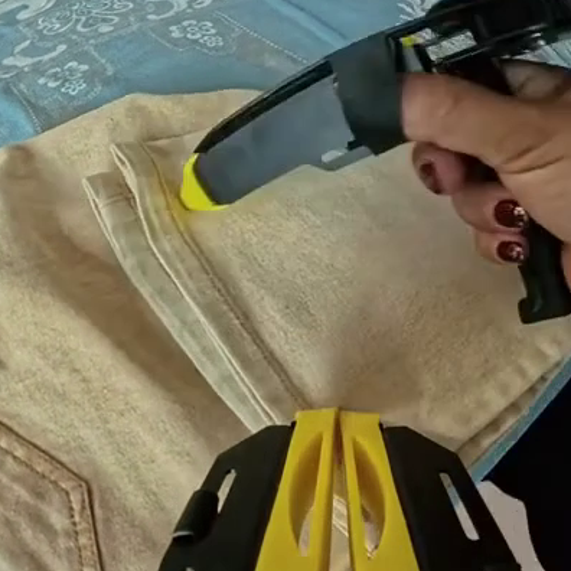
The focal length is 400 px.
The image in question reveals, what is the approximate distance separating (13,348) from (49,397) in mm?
40

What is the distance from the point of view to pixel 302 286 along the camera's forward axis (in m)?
0.29

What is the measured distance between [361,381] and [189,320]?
121mm

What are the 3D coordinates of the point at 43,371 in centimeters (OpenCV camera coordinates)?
(-15.3, 4.2, 23.0)

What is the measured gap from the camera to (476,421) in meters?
0.26

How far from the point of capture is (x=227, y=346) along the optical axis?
257mm

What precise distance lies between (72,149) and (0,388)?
187 millimetres

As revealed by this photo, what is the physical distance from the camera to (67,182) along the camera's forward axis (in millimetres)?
294

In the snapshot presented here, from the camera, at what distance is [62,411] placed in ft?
0.74

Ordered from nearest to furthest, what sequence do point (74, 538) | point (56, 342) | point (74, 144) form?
point (74, 538) → point (56, 342) → point (74, 144)

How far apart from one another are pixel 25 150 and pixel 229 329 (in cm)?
24.0

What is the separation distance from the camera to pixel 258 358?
0.26m

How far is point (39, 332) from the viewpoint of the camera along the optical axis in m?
0.23

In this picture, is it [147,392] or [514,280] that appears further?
[514,280]

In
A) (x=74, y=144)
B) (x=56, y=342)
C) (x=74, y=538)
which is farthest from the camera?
(x=74, y=144)

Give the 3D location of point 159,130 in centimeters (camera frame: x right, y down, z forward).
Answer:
(-10.1, -12.9, 32.3)

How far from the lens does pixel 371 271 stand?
301 millimetres

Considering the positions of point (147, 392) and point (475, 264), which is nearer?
point (147, 392)

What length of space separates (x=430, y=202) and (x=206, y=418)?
25.3 cm

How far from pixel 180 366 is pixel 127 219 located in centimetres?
10.9

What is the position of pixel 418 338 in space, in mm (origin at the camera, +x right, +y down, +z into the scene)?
(97, 35, 285)

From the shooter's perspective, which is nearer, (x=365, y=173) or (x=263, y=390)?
(x=263, y=390)

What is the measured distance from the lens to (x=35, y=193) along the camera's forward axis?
11.14 inches
